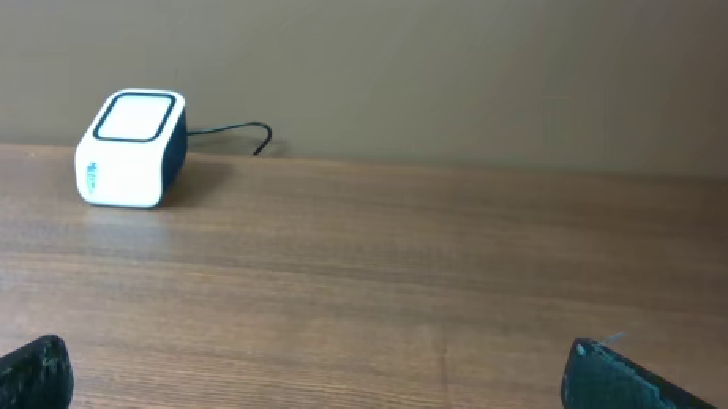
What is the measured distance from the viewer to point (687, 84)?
1.941 feet

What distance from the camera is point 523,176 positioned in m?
0.627

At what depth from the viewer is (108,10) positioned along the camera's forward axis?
1.800 ft

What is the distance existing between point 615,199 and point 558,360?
0.285m

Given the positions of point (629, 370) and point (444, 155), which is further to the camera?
point (444, 155)

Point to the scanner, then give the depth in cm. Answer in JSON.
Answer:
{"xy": [133, 149], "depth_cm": 48.1}

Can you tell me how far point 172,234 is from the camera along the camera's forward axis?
1.520 ft

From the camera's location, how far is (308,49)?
57.2 cm

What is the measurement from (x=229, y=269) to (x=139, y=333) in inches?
3.65

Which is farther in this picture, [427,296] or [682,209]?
[682,209]

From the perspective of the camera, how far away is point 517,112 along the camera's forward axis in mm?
609

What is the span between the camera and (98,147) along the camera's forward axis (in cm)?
47.9

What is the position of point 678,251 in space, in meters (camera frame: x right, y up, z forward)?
(0.287, -0.043, 0.500)

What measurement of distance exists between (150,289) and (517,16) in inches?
18.01

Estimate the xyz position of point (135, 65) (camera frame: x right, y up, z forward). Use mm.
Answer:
(-274, 166, 580)

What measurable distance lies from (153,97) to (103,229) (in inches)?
6.36

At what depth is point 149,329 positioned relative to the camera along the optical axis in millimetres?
356

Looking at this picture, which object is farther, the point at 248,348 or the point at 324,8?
the point at 324,8

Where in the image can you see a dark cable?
(267, 130)
